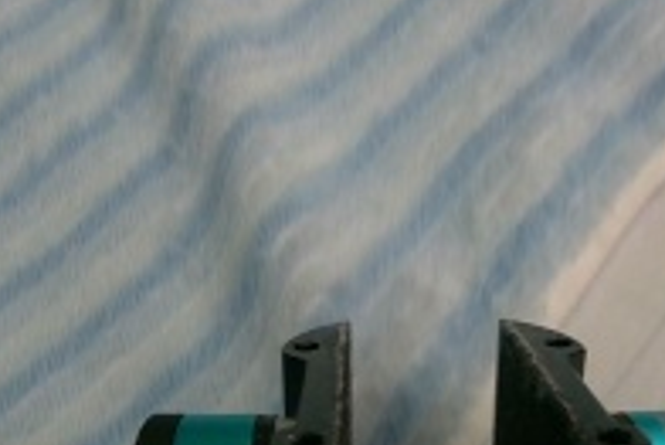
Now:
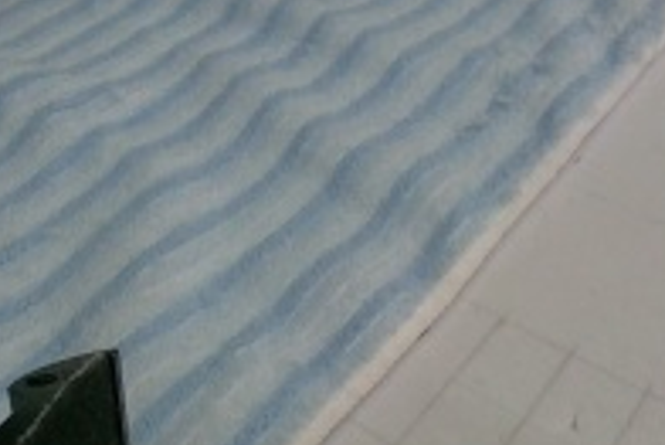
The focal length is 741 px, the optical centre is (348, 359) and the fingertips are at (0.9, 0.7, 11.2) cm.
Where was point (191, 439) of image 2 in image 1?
[503, 193]
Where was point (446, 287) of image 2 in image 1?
out of view
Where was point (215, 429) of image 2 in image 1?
[530, 180]
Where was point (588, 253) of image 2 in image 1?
out of view
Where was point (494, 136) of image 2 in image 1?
out of view
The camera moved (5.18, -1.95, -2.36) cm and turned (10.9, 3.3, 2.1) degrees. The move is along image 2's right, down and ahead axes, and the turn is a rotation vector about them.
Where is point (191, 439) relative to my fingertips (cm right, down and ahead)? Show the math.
In image 1: (503, 193)
Lens distortion: small
Without the rotation = (503, 193) rotated by (-10.9, -3.3, -2.1) degrees = (452, 333)
Disparity in x = 452 - 191 = 261 px
Pixels from centre = 452 - 348 = 104 px
Depth = (focal length * move right - pixels from centre * move ahead) / disparity = (741 * 5.18 - 104 * (-2.36)) / 261 = (3838.38 - (-245.44)) / 261 = 4083.82 / 261 = 15.6 cm
Right of the camera = (x - centre x) * depth / focal length = (191 - 348) * 15.6 / 741 = -3.3 cm
Down from the camera = (y - centre y) * depth / focal length = (439 - 359) * 15.6 / 741 = 1.7 cm
From the fingertips = (right, down, depth) - fingertips = (-3.3, 1.7, 15.6) - (0.9, 0.7, 11.2) = (-4.2, 1.0, 4.4) cm
Would closing now pinch that exact spot? no
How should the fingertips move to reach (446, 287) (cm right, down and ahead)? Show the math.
In image 1: out of view, so can't triangulate
Estimated depth ~ 19.5 cm
Right of the camera = (x - centre x) * depth / focal length = (446 - 348) * 19.5 / 741 = 2.6 cm
Down from the camera = (y - centre y) * depth / focal length = (287 - 359) * 19.5 / 741 = -1.9 cm
From the fingertips = (right, down, depth) - fingertips = (2.6, -1.9, 19.5) - (0.9, 0.7, 11.2) = (1.7, -2.6, 8.3) cm
Would closing now pinch that exact spot? no
